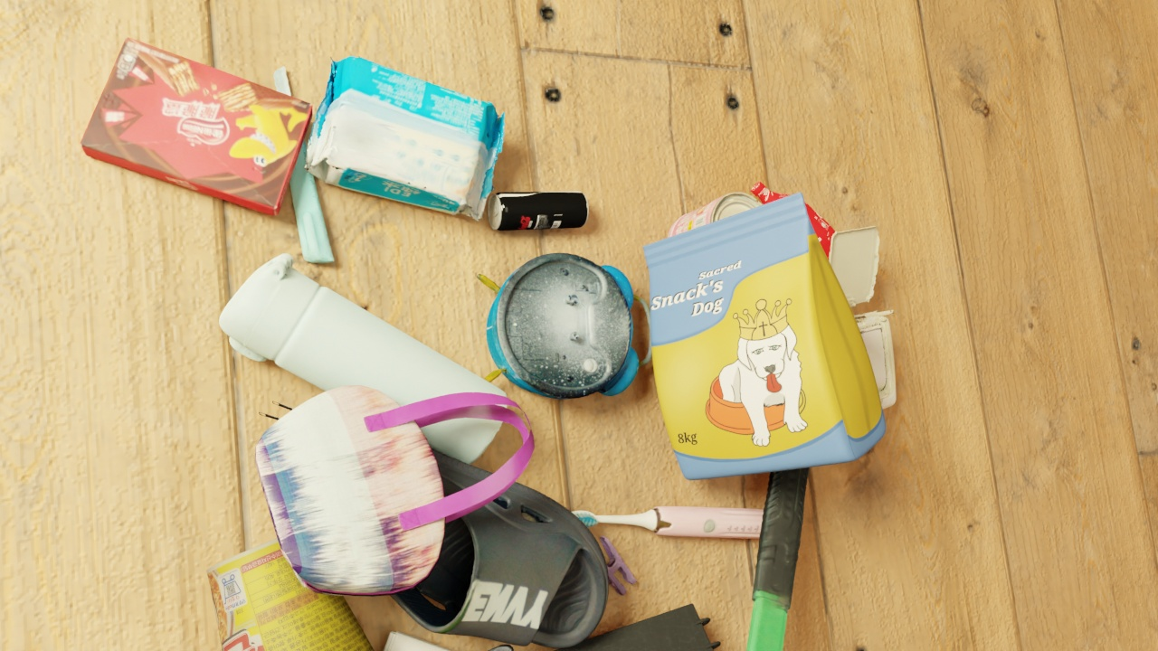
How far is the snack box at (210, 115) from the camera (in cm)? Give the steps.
Opposite edges: (101, 95), (294, 164)
Real span across the view ≈ 14.8 cm
Apparent span = √((294 − 101)² + (164 − 95)²) = 205 px
Focal length ≈ 830 px
Distance = focal length × real span / apparent span = 830 × 14.8 / 205 = 59.9 cm
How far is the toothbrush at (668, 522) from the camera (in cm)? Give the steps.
Opposite edges: (577, 517), (762, 524)
Real span across the view ≈ 16.0 cm
Apparent span = √((762 − 577)² + (524 − 517)²) = 185 px
Distance = focal length × real span / apparent span = 830 × 16.0 / 185 = 71.8 cm
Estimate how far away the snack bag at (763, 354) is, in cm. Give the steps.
Opposite edges: (711, 223), (792, 470)
Real span across the view ≈ 21.4 cm
Apparent span = √((792 − 711)² + (470 − 223)²) = 260 px
Distance = focal length × real span / apparent span = 830 × 21.4 / 260 = 68.3 cm
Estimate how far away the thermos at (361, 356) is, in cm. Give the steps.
Opposite edges: (238, 289), (488, 448)
Real span across the view ≈ 21.6 cm
Apparent span = √((488 − 238)² + (448 − 289)²) = 296 px
Distance = focal length × real span / apparent span = 830 × 21.6 / 296 = 60.6 cm
